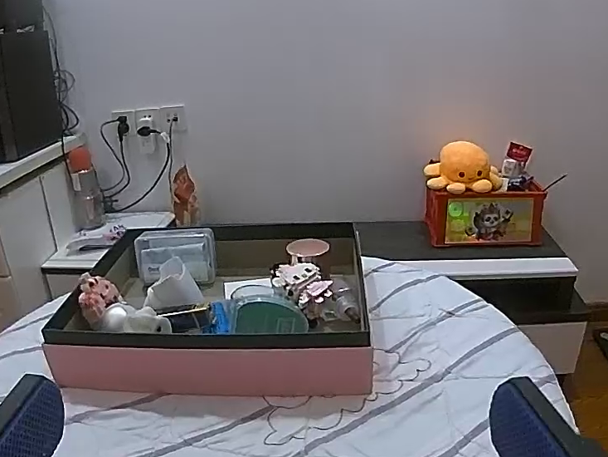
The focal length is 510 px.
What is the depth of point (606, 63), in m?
1.298
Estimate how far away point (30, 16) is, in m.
1.339
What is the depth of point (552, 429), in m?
0.083
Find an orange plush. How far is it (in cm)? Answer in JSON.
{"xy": [464, 167], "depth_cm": 129.0}
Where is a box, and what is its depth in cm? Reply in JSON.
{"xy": [479, 216], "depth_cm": 132.0}
